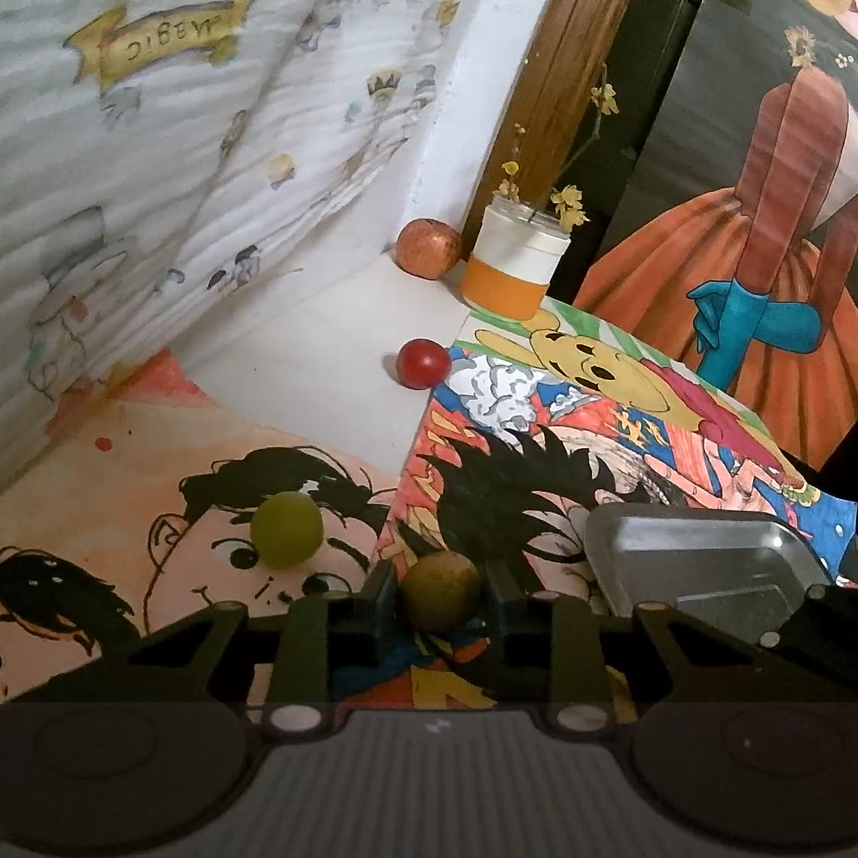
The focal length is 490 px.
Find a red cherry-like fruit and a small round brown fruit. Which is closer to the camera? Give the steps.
Red cherry-like fruit: pixel (425, 364), depth ≈ 28.2 cm
Small round brown fruit: pixel (428, 248), depth ≈ 44.0 cm
Compare the depths: 28.2 < 44.0
Closer: red cherry-like fruit
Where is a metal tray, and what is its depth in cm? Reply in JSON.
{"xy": [740, 573], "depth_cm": 24.8}
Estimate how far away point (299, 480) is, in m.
0.201
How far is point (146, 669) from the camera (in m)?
0.070
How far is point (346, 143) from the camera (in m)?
0.222
